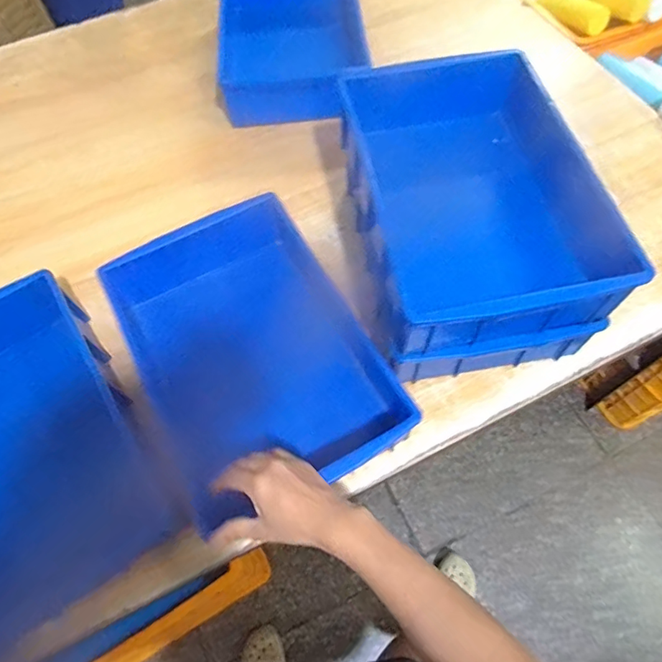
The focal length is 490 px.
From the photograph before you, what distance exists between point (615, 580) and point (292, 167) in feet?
4.071

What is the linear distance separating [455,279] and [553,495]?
35.66 inches

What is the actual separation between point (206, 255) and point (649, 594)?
131.4 cm

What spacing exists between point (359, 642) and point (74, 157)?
1246mm

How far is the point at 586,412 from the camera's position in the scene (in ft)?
4.639

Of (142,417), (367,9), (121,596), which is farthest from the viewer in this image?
(367,9)

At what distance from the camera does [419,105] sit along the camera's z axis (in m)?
0.733

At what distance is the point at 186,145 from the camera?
0.901 meters

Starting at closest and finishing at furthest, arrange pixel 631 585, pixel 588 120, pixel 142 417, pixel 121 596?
pixel 121 596
pixel 142 417
pixel 588 120
pixel 631 585

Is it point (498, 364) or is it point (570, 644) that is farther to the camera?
point (570, 644)

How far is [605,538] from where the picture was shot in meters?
1.258

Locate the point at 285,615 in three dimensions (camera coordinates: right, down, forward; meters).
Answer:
(-0.114, 0.708, 1.221)

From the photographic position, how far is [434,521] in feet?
4.257

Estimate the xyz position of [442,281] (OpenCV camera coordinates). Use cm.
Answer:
(15.9, -7.0, 69.8)

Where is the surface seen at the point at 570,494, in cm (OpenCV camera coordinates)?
(63.9, 43.5, 130.8)

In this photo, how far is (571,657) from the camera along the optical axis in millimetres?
1156

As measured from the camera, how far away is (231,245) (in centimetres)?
71.9

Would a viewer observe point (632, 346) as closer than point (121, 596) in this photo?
No

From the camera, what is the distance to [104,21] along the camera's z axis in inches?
42.90

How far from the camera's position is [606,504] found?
4.237 feet

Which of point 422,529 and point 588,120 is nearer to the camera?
point 588,120

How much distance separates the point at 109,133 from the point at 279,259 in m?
0.479

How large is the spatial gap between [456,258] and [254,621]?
1.051m
